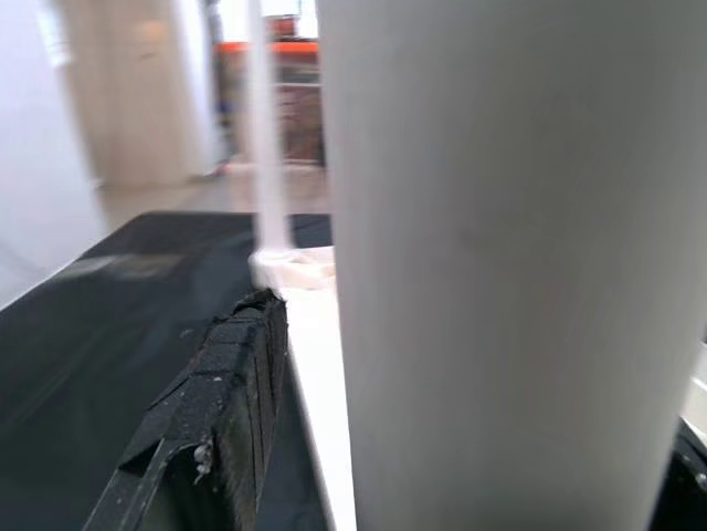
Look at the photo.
Report the depth value at pixel 449,143. Answer in mm. Around 44 millimeters
quick q: pixel 414,465 under 50 millimeters from the cam? (Y/N) N
distance camera pixel 508,478
Answer in mm. Around 58 millimeters
What is the Euclidean distance between pixel 414,465 and pixel 449,143 (mm)? Around 43 millimeters
Camera-wise, pixel 119,472 or pixel 141,337, which is closer? Pixel 119,472
the depth at pixel 147,321 (mm)? Around 481 millimeters
